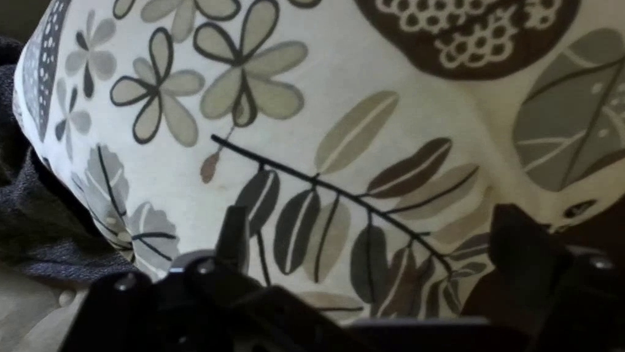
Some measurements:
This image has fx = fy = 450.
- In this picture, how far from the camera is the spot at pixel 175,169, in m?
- about 0.226 m
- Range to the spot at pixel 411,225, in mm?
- about 228 mm
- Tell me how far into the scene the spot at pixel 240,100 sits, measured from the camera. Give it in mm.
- about 208 mm
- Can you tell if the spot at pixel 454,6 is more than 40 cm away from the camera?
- no
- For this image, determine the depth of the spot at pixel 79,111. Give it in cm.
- about 24.8 cm
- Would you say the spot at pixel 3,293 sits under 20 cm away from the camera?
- no
